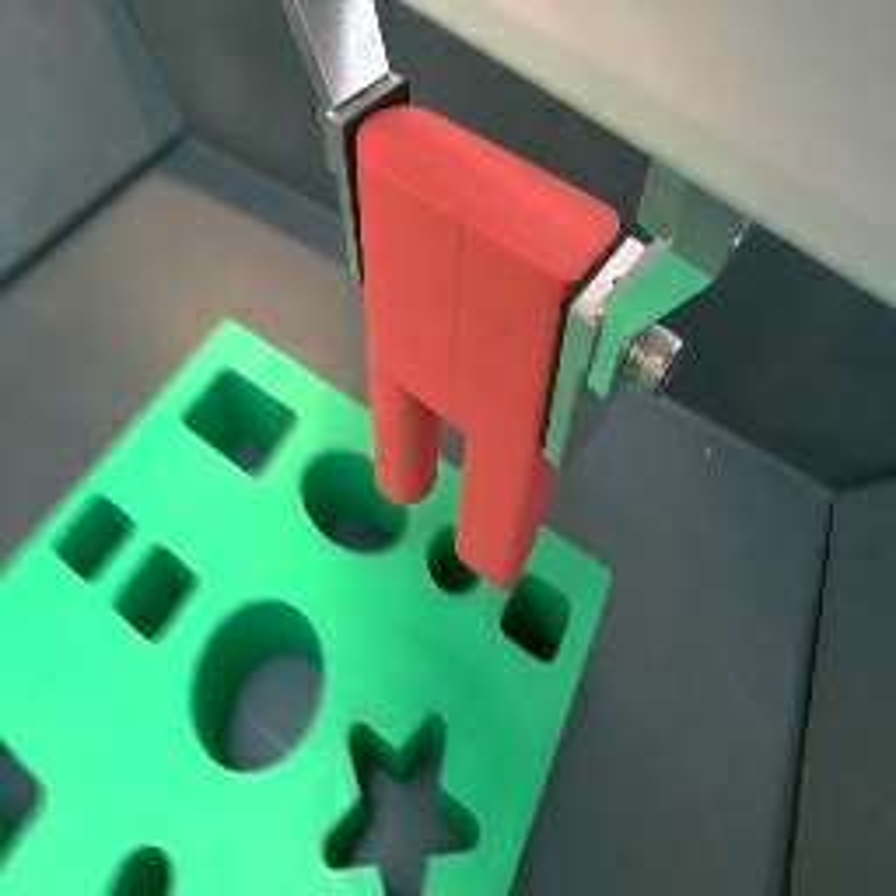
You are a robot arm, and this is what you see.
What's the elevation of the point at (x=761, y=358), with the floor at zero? 4.8 centimeters
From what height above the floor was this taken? 26.9 centimeters
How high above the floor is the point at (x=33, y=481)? 0.0 centimeters
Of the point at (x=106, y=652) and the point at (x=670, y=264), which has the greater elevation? The point at (x=670, y=264)
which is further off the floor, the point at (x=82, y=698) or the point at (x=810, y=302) The point at (x=810, y=302)
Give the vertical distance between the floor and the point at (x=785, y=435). 1.6 centimeters
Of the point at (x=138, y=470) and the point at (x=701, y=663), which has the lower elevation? The point at (x=701, y=663)
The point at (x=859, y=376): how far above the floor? 6.3 centimeters
